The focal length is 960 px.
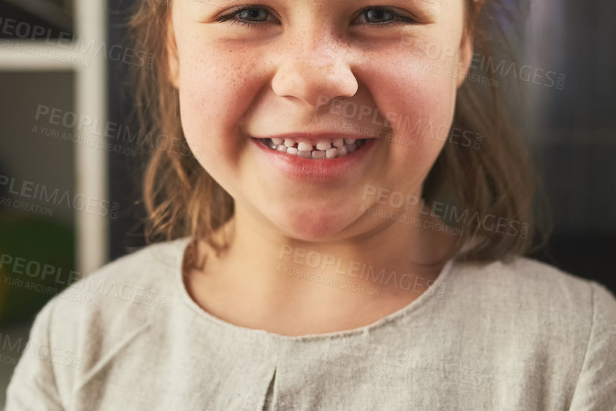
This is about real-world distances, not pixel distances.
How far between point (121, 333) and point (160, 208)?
0.12 m

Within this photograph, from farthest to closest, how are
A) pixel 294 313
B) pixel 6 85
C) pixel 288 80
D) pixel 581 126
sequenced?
1. pixel 6 85
2. pixel 581 126
3. pixel 294 313
4. pixel 288 80

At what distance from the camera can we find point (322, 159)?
19.7 inches

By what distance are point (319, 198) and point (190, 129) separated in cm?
8

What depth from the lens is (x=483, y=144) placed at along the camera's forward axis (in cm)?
63

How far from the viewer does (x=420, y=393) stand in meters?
0.53

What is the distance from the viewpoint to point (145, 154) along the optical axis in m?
0.98

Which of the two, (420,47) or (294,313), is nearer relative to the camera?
(420,47)

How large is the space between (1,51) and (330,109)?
67 cm

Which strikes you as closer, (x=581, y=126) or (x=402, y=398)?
(x=402, y=398)

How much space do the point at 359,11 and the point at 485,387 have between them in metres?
0.22

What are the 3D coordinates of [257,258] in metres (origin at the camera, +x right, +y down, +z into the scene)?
(-0.03, 0.03, 0.59)

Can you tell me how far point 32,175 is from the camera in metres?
1.40

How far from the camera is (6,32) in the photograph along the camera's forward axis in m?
1.12

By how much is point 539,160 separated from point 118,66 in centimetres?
45

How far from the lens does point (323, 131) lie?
0.49 m

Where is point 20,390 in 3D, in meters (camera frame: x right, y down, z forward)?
(-0.17, 0.11, 0.61)

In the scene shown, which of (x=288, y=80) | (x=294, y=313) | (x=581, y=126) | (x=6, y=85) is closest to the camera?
(x=288, y=80)

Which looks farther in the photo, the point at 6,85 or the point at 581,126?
the point at 6,85

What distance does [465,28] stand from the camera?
1.80 feet

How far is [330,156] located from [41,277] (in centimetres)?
87

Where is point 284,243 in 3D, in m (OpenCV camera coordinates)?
(-0.01, 0.02, 0.57)

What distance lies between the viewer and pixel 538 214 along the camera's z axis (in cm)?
97
